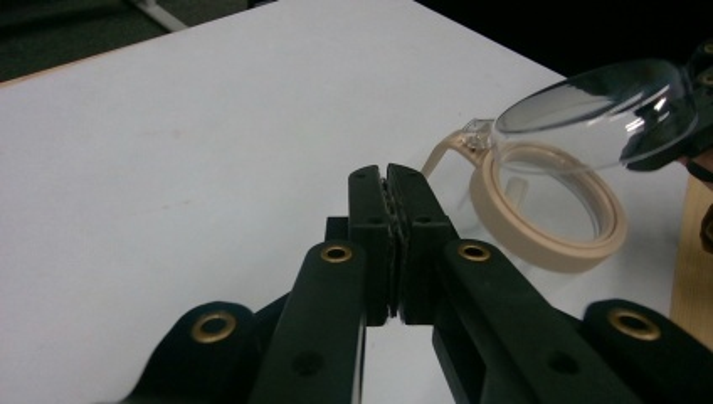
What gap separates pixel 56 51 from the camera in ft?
4.667

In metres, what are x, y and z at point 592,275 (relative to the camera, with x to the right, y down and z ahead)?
(0.188, 0.058, 0.289)

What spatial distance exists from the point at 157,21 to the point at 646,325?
6.888 feet

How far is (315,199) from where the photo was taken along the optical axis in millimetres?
277

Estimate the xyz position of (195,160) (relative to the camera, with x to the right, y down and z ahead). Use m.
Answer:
(-0.122, -0.031, 0.275)

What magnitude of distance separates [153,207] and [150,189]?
0.017m

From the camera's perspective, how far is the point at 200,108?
312 millimetres

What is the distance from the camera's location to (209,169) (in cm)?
27.3

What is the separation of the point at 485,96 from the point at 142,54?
1.187ft

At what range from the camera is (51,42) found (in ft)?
4.756

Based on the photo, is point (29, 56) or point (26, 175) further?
point (29, 56)

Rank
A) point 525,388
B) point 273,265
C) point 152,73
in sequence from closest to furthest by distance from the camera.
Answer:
point 525,388 < point 273,265 < point 152,73

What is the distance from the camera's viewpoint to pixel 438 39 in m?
0.494

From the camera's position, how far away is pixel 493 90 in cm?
43.9

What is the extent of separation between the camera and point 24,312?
189 millimetres

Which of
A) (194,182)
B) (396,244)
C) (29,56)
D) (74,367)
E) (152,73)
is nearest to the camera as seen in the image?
(396,244)

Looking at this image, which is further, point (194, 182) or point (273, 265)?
point (194, 182)

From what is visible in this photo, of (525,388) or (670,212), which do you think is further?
(670,212)

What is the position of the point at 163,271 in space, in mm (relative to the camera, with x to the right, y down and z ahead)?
(-116, 42, 218)

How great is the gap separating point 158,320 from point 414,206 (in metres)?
0.177

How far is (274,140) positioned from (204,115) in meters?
0.064

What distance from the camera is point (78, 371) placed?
17.8 centimetres

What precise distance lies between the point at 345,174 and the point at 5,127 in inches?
9.68
